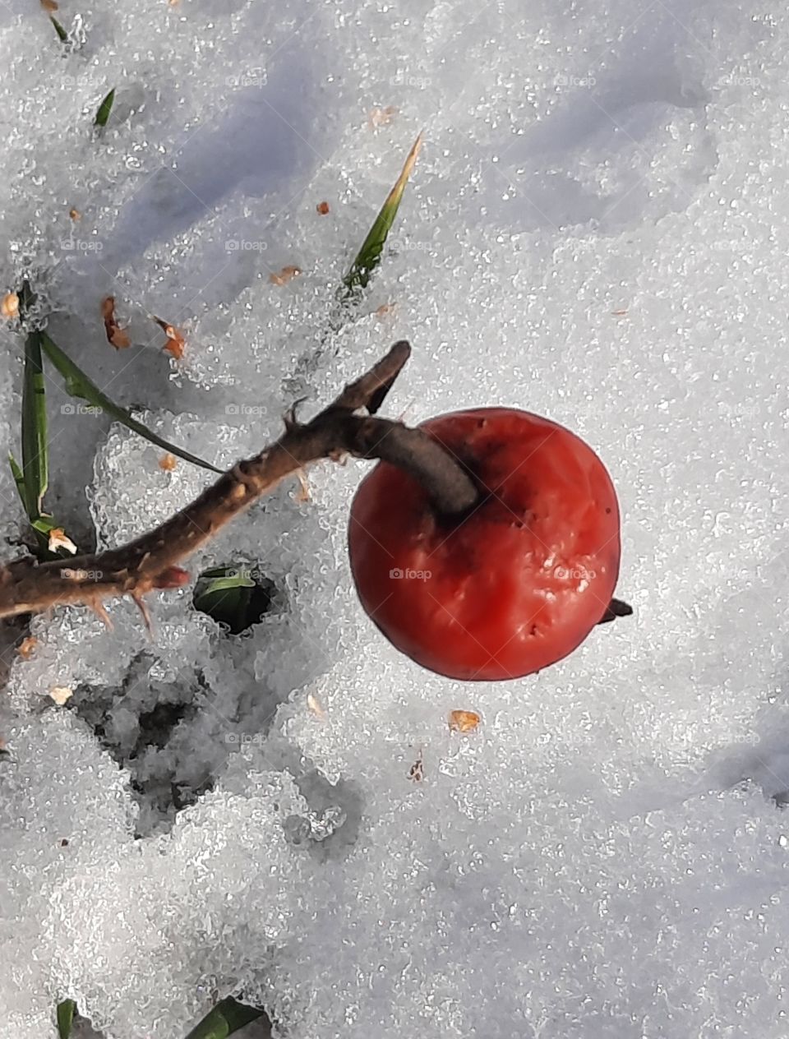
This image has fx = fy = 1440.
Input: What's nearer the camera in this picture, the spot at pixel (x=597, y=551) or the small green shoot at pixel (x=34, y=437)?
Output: spot at pixel (x=597, y=551)
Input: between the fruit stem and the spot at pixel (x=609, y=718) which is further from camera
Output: spot at pixel (x=609, y=718)
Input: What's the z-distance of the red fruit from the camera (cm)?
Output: 10.9
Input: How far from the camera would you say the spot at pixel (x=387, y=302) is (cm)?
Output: 16.0
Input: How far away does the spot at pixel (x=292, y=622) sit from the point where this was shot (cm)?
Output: 16.7
